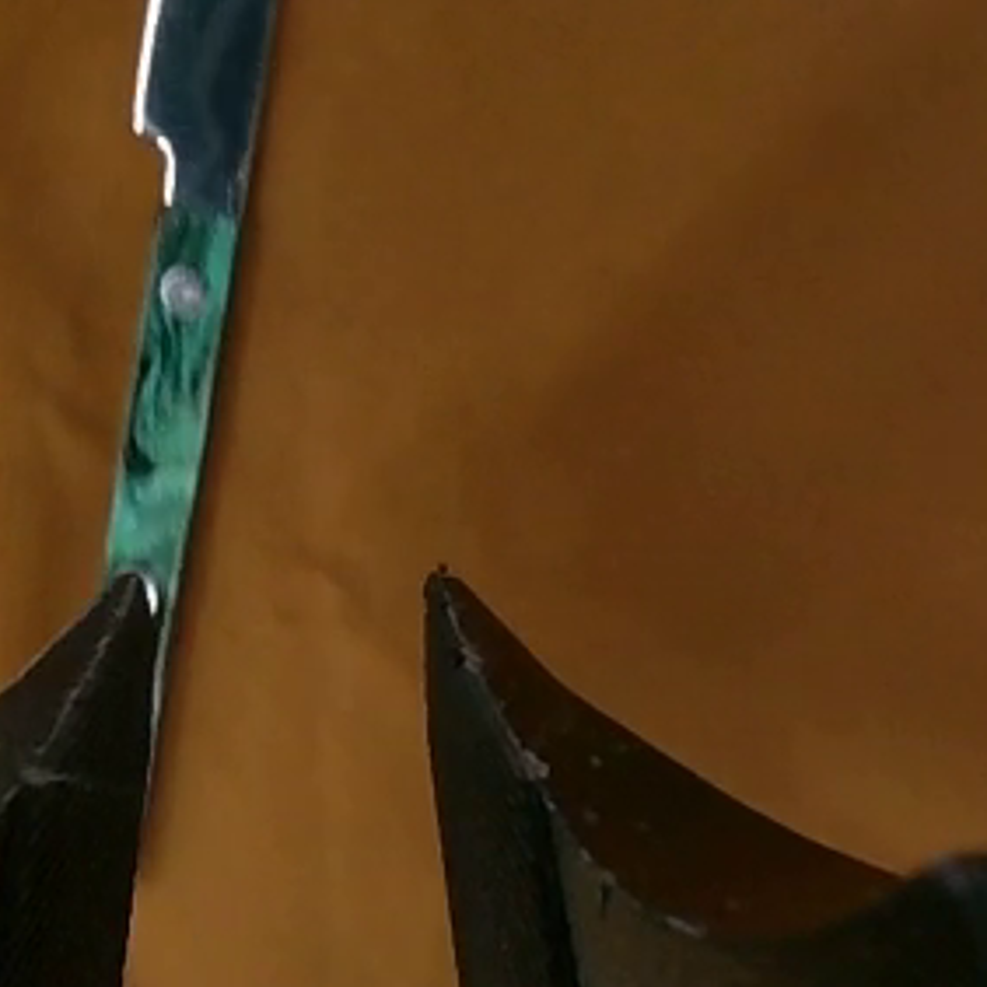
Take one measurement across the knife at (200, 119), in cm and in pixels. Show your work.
True size: about 1.8 cm
Endpoints: (136, 109), (256, 128)
Size in the image = sqrt((256 - 136)^2 + (128 - 109)^2) = 121 px
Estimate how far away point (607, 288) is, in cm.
19.7
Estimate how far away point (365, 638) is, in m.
0.214
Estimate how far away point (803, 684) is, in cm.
20.8
